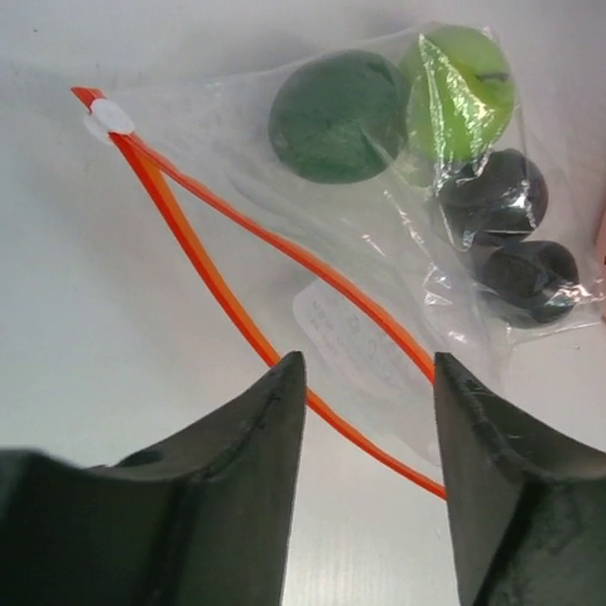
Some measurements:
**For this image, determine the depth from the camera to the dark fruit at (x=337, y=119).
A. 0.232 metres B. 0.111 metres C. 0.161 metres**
A.

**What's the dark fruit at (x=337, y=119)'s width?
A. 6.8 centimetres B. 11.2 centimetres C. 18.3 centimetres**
A.

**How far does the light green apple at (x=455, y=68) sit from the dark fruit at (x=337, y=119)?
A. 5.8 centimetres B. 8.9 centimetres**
B.

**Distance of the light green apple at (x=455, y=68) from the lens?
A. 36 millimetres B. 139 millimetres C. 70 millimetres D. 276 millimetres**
D.

